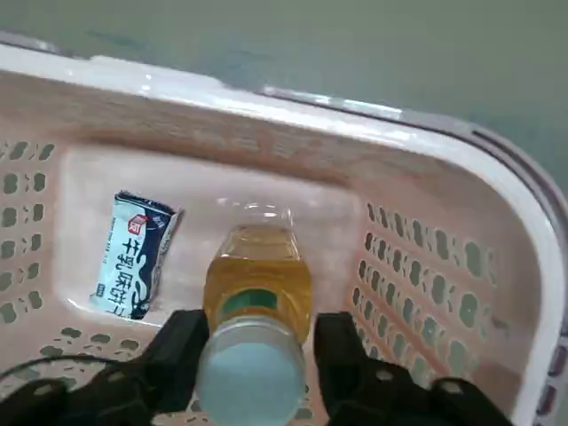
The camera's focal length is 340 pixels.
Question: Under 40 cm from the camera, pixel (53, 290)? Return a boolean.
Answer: true

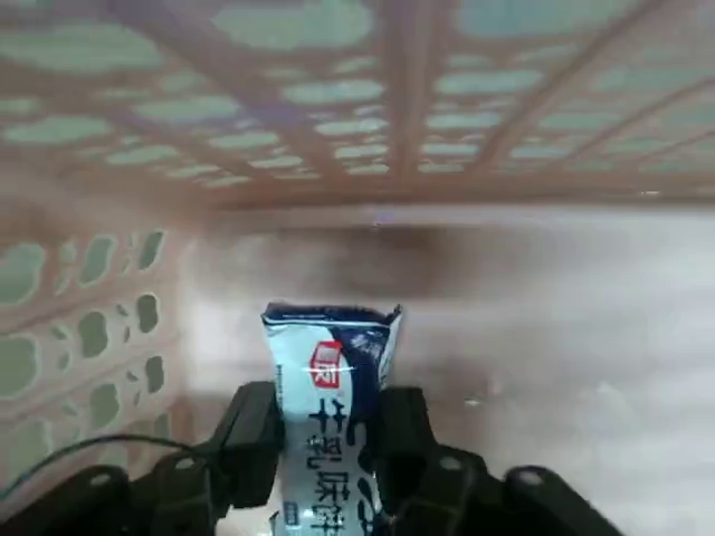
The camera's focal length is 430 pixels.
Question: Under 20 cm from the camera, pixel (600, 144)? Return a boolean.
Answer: true

